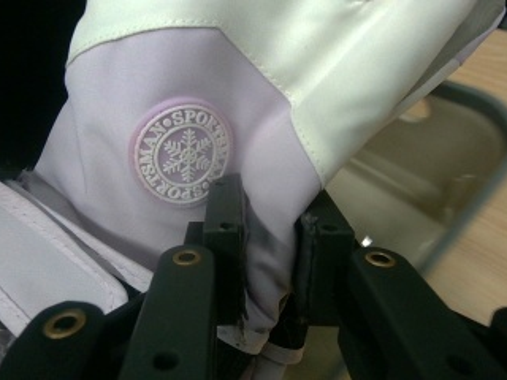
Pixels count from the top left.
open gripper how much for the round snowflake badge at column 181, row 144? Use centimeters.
2.7 cm
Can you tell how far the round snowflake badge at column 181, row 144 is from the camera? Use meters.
0.090 m
